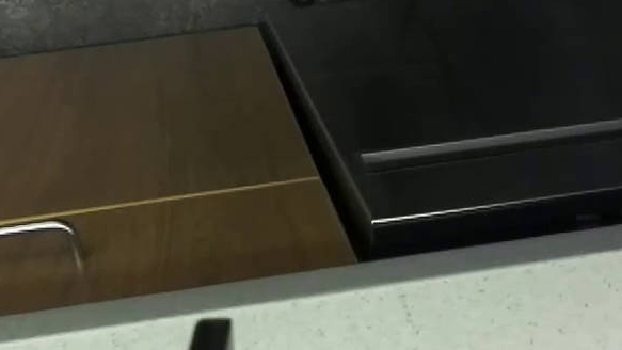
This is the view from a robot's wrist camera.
Which one is more in the foreground, the spot at pixel column 537, row 347 or the spot at pixel column 136, row 40? Answer in JSON.

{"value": "spot at pixel column 537, row 347"}

Figure out whether the spot at pixel column 401, row 139 or the spot at pixel column 1, row 94 is nearer the camera. Answer in JSON.

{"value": "spot at pixel column 401, row 139"}

How far away from the viewer does the spot at pixel column 296, row 225 sit? Report lengths in cm. Answer in JSON.

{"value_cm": 53.5}

what is distance of the spot at pixel column 353, row 183 to the camera
Report lengths in cm. Answer in JSON.

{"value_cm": 54.0}

